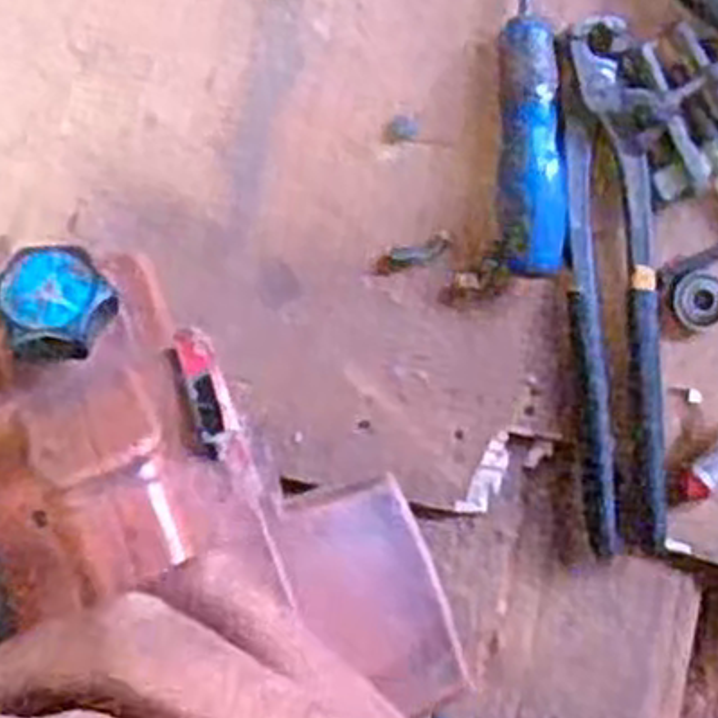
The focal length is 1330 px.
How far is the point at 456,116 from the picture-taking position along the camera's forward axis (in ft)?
1.839

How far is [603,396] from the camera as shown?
22.10 inches

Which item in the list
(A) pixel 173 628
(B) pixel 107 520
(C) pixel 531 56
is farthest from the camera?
(C) pixel 531 56

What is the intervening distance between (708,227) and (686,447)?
9.4 cm

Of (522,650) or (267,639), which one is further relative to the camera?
(522,650)

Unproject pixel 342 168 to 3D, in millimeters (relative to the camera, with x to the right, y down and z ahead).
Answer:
(-7, -80, 560)

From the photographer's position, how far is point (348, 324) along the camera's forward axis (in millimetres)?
565

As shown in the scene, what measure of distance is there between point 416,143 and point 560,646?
22.5cm

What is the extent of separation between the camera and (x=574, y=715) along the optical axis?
582mm

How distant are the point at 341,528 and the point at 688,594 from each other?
0.223 metres

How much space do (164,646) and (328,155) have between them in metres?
0.320

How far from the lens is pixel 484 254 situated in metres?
0.561

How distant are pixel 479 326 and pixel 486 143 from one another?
0.256 feet

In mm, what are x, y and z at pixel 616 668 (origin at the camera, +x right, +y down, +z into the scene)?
(111, 133, 582)

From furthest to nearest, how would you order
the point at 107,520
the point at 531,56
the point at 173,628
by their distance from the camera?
the point at 531,56 > the point at 107,520 > the point at 173,628

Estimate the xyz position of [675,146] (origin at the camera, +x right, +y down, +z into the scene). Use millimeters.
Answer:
(133, -89, 548)

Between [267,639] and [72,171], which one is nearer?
[267,639]

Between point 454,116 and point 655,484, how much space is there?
17.9 cm

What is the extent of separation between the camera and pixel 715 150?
549 mm

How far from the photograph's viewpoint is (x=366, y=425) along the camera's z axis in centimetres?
56.4

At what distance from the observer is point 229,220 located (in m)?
0.558

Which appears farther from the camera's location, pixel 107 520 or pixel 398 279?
pixel 398 279

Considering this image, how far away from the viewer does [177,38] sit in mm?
553
